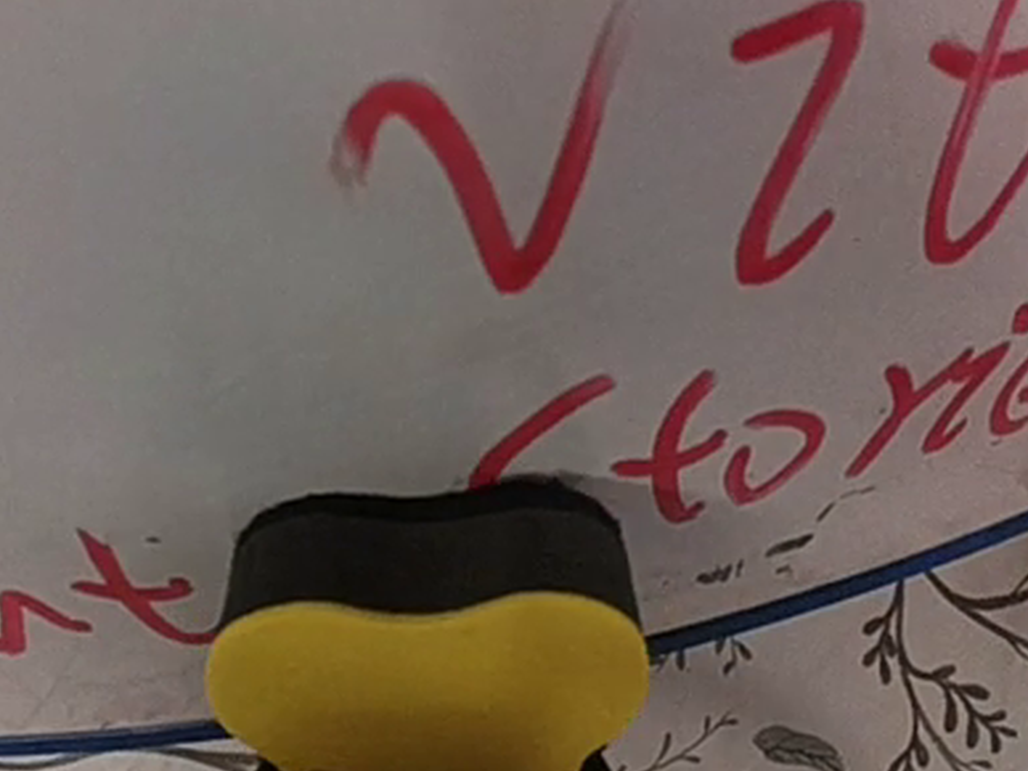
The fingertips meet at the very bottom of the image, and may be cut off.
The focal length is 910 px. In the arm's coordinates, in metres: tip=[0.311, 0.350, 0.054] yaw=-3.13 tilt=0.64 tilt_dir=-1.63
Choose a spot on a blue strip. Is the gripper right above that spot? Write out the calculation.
Blue strip: pixel (184, 732)
Where the gripper would land: (433, 753)
Gap right in the image ≈ -0.035 m
Gap up in the image ≈ -0.007 m, ignoring height (the point only appears above the landing spot because of the viewpoint)
Image right, in the arm's axes = (cos(yaw), sin(yaw)) = (cos(-3.13), sin(-3.13)) = (-1.000, -0.012)
Image up, in the arm's axes = (-sin(yaw), cos(yaw)) = (0.012, -1.000)
Move = gap right × image right + gap up × image up = -0.035 × (-1.000, -0.012) + (-0.007) × (0.012, -1.000) = (0.035, 0.007) m
New position = tip + move = (0.311, 0.350) + (0.035, 0.007) = (0.346, 0.357) m
Length of the move = √(0.035² + 0.007²) = 0.036 m
Lined up (within 0.02 m)? 0.036 ≥ 0.02, so no
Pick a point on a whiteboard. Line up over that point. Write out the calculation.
Whiteboard: pixel (160, 96)
Where the gripper would land: (433, 753)
Gap right in the image ≈ -0.018 m
Gap up in the image ≈ 0.056 m
Image right, in the arm's axes = (cos(yaw), sin(yaw)) = (cos(-3.13), sin(-3.13)) = (-1.000, -0.012)
Image up, in the arm's axes = (-sin(yaw), cos(yaw)) = (0.012, -1.000)
Move = gap right × image right + gap up × image up = -0.018 × (-1.000, -0.012) + 0.056 × (0.012, -1.000) = (0.019, -0.056) m
New position = tip + move = (0.311, 0.350) + (0.019, -0.056) = (0.330, 0.294) m
Length of the move = √(0.019² + (-0.056)²) = 0.059 m
Lined up before the move (within 0.02 m)? 0.059 ≥ 0.02, so no
